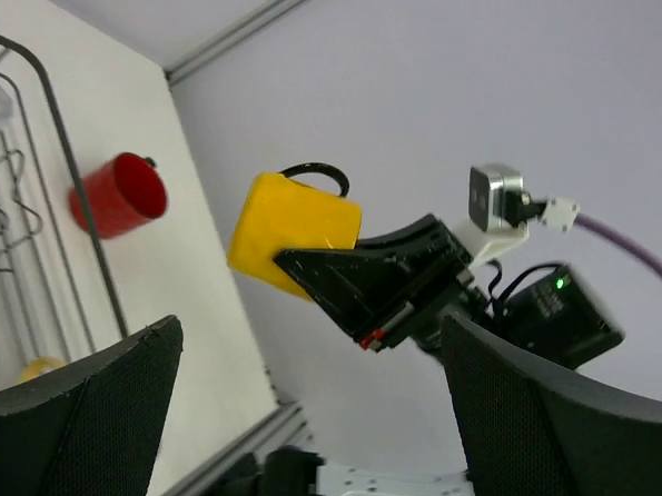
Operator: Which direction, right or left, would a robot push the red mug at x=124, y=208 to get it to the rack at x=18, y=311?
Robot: Left.
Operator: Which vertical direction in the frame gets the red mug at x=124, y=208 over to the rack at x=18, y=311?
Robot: Down.
